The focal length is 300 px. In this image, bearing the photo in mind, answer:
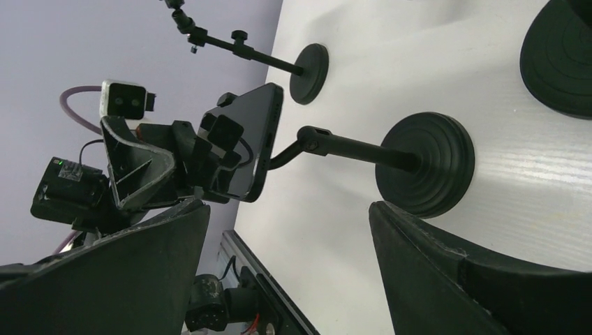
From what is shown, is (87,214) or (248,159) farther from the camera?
(87,214)

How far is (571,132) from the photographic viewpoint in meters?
0.215

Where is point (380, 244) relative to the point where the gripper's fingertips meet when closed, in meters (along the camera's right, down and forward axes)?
(0.041, 0.016, -0.018)

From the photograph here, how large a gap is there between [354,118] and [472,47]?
0.567ft

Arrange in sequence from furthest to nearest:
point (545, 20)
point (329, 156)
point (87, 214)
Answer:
point (329, 156) > point (87, 214) > point (545, 20)

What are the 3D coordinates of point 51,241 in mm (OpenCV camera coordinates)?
(-545, 169, 670)

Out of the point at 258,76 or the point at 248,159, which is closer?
the point at 248,159

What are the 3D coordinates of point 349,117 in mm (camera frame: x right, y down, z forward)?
(82, -71, 444)

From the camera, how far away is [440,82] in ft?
1.041

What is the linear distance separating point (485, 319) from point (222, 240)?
2.760 ft

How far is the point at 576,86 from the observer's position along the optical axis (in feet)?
0.675

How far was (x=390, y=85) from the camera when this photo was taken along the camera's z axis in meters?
0.380

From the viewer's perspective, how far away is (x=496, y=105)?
26.4cm

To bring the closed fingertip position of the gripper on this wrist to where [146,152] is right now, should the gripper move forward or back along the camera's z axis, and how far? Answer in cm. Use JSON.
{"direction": "forward", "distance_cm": 12.8}

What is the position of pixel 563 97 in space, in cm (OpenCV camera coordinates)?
(19.2, -4.9, 21.2)

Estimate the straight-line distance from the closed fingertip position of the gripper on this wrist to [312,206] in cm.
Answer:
34.7

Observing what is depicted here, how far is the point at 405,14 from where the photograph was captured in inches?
14.86

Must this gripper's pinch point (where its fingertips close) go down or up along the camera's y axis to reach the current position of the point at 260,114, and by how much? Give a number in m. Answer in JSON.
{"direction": "up", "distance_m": 0.048}

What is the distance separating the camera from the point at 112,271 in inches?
2.77

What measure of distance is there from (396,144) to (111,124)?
303 mm

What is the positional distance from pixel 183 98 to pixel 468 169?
2.172ft

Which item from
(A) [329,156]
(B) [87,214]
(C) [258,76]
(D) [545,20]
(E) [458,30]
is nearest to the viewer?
(D) [545,20]

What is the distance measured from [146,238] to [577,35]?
0.292 meters

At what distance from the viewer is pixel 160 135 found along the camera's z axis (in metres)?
0.336

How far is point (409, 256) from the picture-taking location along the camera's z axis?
0.099 metres

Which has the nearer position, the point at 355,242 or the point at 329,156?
the point at 355,242

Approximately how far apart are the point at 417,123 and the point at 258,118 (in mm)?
210
